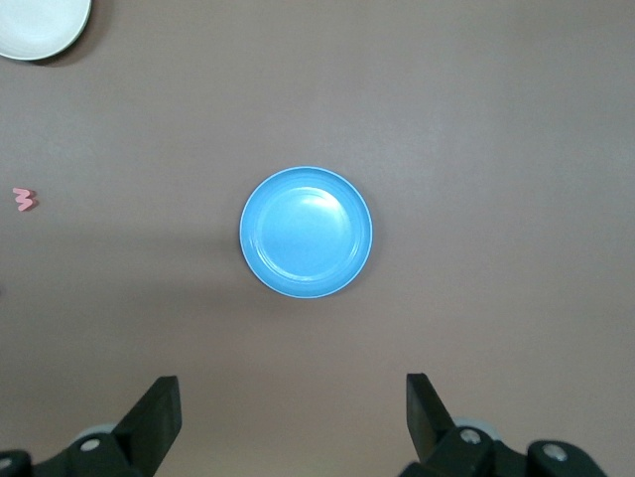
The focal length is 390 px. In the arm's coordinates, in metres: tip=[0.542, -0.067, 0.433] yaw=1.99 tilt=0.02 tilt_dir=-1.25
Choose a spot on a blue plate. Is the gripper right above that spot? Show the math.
Blue plate: at (305, 232)
Where the gripper would land: (316, 247)
Error right in the picture ≈ -0.017 m
Error up in the picture ≈ 0.024 m
Picture right, in the arm's axes = (cos(yaw), sin(yaw)) = (cos(1.99), sin(1.99)) = (-0.407, 0.913)
Picture up, in the arm's axes = (-sin(yaw), cos(yaw)) = (-0.913, -0.407)
Move = error right · picture right + error up · picture up = -0.017 · (-0.407, 0.913) + 0.024 · (-0.913, -0.407) = (-0.015, -0.025) m
Target = tip + move = (0.542, -0.067) + (-0.015, -0.025) = (0.527, -0.092) m
Length of the move = √((-0.015)² + (-0.025)²) = 0.029 m
Lined up (within 0.02 m)? 0.029 ≥ 0.02, so no
